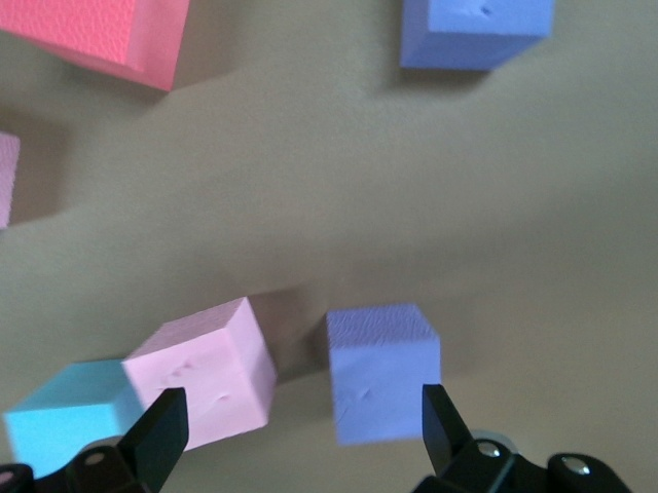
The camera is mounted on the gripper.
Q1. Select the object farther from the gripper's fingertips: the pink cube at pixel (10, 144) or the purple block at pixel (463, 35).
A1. pink cube

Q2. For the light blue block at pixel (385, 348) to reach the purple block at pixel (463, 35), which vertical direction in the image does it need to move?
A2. up

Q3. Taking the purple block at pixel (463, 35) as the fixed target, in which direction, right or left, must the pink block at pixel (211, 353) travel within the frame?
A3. right

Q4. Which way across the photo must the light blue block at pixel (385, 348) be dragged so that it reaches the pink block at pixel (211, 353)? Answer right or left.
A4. left

